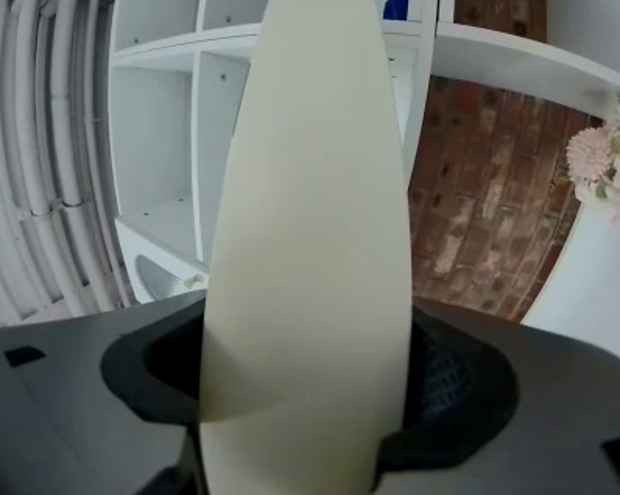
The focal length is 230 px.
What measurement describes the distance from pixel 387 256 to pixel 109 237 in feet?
4.892

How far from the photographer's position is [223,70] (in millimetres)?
305

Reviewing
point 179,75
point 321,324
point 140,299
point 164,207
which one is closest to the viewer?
point 321,324

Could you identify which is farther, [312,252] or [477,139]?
[477,139]

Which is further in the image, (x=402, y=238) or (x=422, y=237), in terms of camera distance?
(x=422, y=237)

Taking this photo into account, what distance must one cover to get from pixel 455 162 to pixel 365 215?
0.543 m

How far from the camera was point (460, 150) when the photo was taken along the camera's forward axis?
0.454 metres

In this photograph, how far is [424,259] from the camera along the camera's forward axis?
617 mm

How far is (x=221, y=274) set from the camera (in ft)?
0.231

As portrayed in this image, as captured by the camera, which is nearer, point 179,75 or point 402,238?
point 402,238

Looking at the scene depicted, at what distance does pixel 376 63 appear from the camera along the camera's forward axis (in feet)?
0.237

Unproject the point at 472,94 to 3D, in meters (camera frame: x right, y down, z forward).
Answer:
(0.368, -0.311, 0.382)

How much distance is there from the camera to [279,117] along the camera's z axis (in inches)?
2.83

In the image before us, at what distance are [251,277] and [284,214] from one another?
21 mm

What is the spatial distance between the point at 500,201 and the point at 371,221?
23.79 inches

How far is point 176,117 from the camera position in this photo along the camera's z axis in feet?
1.776

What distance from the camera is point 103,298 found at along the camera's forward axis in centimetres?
112.7

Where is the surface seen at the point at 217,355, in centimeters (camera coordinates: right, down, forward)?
(-2.8, 3.4, 7.0)

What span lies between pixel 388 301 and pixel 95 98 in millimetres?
1431

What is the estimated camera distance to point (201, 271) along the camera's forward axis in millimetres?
444

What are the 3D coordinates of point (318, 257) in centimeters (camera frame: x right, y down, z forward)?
(0.2, 0.3, 7.0)

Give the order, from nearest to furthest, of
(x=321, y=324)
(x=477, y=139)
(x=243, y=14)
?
(x=321, y=324) < (x=243, y=14) < (x=477, y=139)

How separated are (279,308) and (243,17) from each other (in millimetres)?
478
